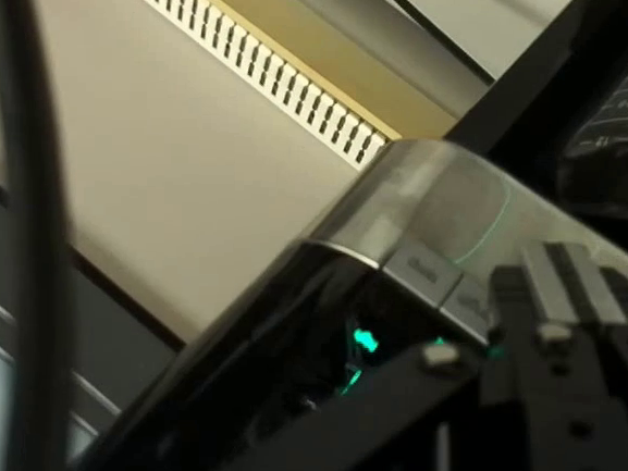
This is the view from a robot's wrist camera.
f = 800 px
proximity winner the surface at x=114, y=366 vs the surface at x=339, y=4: the surface at x=114, y=366
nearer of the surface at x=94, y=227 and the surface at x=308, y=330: the surface at x=308, y=330
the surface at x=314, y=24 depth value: 24.6 in
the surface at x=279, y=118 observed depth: 25.3 in
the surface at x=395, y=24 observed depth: 26.5 in
